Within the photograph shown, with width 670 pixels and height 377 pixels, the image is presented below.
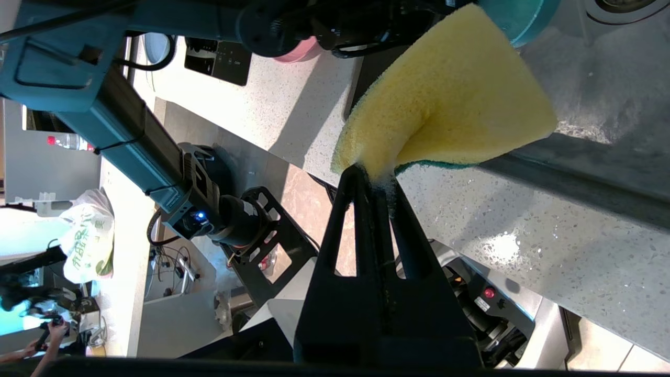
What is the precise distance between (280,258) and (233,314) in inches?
55.10

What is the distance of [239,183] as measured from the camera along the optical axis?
7.633ft

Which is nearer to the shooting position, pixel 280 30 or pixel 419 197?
pixel 280 30

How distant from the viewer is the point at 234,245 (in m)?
0.634

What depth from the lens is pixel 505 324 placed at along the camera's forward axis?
990 mm

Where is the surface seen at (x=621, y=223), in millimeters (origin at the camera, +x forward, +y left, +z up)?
(290, -247, -30)

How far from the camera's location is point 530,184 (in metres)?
0.339

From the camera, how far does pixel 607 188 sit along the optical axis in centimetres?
42.3

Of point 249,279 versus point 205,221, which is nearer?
point 205,221

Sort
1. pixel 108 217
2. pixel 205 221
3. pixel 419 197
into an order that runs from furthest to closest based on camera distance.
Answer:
pixel 108 217 → pixel 205 221 → pixel 419 197

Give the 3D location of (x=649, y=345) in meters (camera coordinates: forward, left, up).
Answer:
(0.279, -0.261, -0.130)

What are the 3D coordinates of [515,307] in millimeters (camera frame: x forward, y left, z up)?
(907, -486, -319)

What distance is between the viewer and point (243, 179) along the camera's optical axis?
230.9cm

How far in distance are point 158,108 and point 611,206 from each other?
116.8 cm

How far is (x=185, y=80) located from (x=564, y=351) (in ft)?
3.965

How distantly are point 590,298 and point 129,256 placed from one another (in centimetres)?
142.3

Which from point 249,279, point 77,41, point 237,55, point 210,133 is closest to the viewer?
point 77,41

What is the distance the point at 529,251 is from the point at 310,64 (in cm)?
42.9

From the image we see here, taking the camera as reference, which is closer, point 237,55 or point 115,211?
point 237,55

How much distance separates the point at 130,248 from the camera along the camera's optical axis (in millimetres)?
1284

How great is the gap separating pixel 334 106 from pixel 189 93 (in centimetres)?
53.2

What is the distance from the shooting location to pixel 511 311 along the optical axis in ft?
3.007

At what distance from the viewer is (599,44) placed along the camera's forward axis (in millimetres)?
456
